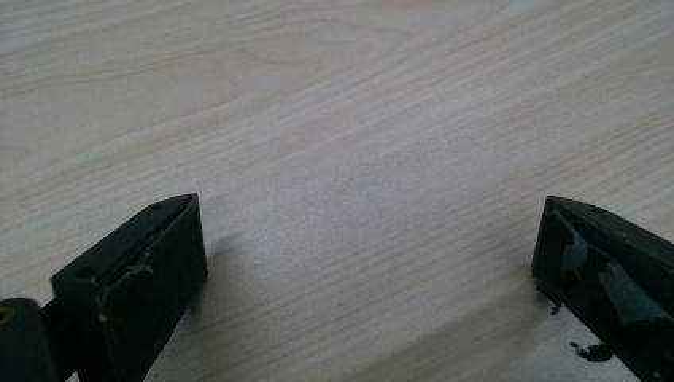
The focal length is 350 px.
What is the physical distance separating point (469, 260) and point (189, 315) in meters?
0.080

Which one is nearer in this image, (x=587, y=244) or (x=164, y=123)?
(x=587, y=244)

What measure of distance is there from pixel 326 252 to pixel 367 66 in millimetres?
74

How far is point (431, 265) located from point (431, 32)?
9.5 cm

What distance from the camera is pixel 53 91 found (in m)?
0.129

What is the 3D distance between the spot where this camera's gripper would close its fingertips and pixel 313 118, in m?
0.038

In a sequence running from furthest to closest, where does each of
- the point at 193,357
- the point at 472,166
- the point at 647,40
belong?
the point at 647,40
the point at 472,166
the point at 193,357

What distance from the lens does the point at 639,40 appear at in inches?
5.35

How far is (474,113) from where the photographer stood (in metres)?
0.122

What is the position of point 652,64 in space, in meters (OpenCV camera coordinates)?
(0.120, -0.048, 0.130)

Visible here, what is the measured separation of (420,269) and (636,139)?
0.089 m

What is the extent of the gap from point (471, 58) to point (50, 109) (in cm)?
15.9

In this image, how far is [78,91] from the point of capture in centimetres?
12.9

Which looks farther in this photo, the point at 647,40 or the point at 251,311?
the point at 647,40

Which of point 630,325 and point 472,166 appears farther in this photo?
point 472,166

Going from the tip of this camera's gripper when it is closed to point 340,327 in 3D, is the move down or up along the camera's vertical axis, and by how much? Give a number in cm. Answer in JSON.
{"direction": "down", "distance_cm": 2.9}

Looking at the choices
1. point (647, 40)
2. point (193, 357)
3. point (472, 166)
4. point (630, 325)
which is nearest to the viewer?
point (630, 325)

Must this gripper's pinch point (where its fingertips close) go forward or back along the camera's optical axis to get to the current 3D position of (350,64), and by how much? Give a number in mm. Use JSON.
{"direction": "forward", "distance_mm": 19}

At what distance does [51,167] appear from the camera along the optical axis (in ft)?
0.377

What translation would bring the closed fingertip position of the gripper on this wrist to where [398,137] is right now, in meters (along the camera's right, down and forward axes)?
(0.011, -0.026, 0.004)

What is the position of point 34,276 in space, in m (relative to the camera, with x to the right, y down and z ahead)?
(-0.088, 0.025, 0.100)

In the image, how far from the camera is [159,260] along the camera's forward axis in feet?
0.224

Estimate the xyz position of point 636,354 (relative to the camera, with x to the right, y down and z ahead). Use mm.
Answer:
(54, 30, 62)

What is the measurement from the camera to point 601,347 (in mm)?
88

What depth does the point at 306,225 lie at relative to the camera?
10.5 cm

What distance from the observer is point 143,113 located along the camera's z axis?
0.406 feet
